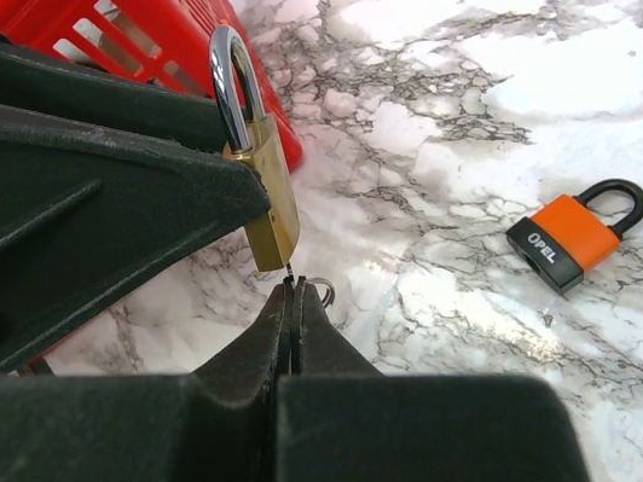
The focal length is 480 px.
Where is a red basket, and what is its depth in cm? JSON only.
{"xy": [48, 7], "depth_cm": 21.2}
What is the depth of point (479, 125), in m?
0.337
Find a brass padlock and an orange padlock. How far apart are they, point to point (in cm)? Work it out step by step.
Brass padlock: at (253, 140), depth ≈ 11.7 cm
Orange padlock: at (563, 241), depth ≈ 26.1 cm
Gap across the image ≈ 15.5 cm
Depth gap = 26.1 − 11.7 = 14.4 cm
Distance = √(gap across the image² + depth gap²) = √(15.5² + 14.4²) = 21.2 cm
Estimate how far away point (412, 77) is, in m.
0.382
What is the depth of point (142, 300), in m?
0.454
